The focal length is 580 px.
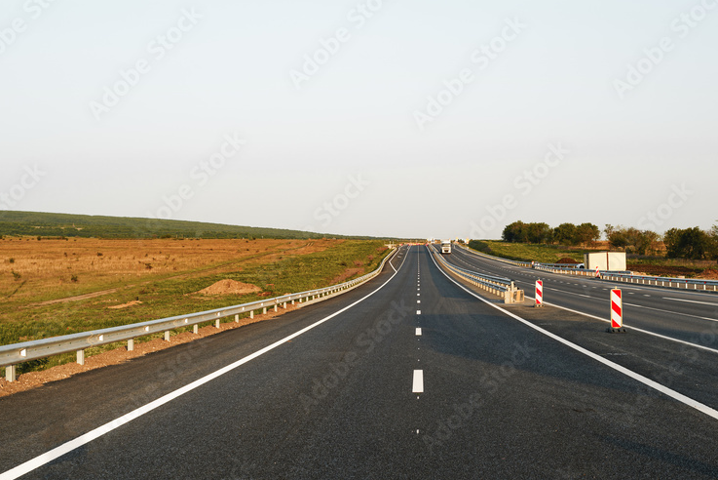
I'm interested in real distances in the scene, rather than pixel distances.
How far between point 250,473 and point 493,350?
8731mm

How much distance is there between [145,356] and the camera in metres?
13.5

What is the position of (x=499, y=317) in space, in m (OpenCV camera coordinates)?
(5.18, 2.87, 21.23)

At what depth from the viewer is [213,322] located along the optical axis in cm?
2076

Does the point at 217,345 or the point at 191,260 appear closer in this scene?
the point at 217,345

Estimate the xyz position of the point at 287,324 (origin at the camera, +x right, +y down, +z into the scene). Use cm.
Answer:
(-238, 286, 2005)

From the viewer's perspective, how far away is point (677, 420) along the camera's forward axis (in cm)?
680

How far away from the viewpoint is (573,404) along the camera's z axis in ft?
25.7

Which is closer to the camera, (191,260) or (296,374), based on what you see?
(296,374)

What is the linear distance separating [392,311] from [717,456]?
19.3m

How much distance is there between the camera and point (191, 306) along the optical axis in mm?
28465

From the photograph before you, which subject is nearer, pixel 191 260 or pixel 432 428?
pixel 432 428

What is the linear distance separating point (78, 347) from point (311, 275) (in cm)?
4710

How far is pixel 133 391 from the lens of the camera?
9319mm

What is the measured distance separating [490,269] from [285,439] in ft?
231

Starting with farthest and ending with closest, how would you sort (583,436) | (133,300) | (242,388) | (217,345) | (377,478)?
(133,300)
(217,345)
(242,388)
(583,436)
(377,478)

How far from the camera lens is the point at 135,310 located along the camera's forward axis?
27504 mm

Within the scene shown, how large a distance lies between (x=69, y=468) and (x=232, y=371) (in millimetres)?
5288

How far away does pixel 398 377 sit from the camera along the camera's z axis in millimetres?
10206

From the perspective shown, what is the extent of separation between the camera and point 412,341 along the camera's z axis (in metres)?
15.0

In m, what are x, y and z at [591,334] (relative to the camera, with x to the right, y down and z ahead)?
(6.50, 2.64, 15.89)

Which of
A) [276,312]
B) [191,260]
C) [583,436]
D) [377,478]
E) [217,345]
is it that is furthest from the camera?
[191,260]

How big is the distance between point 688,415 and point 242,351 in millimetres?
9385
